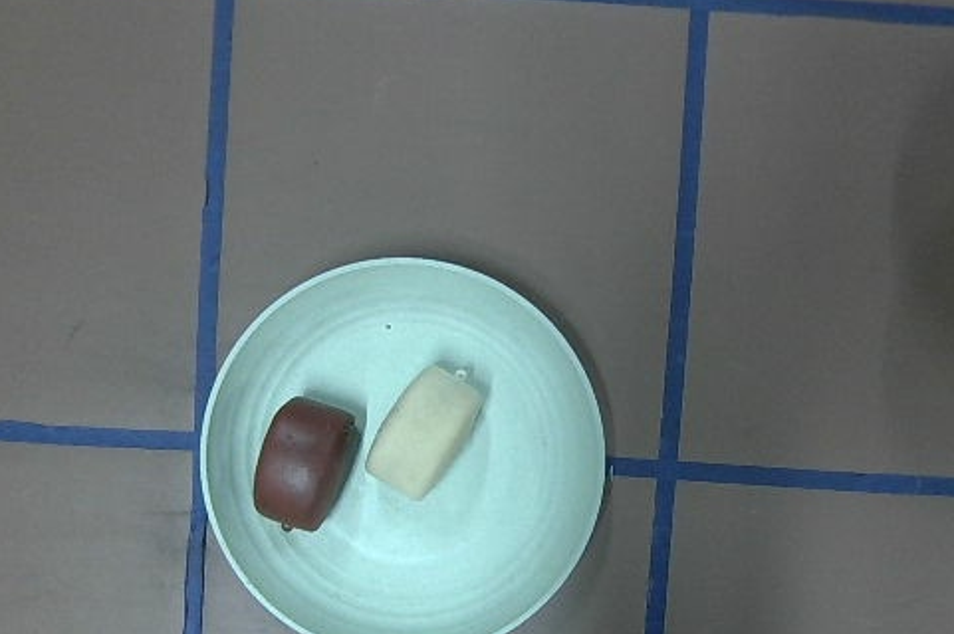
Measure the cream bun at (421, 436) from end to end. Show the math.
Physical size ~ 7.1 cm
Endpoints: (388, 487), (465, 371)
Size in the image = sqrt((465 - 388)**2 + (487 - 371)**2) = 139 px
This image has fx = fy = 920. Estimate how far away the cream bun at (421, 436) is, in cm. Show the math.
Depth = focal length * physical size / size in the image = 920 * 7.1 / 139 = 47.0 cm
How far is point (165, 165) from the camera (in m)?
0.47
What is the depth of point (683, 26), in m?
0.47
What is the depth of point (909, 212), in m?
0.47
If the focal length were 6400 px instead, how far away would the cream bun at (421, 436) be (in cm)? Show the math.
Depth = focal length * physical size / size in the image = 6400 * 7.1 / 139 = 326.9 cm
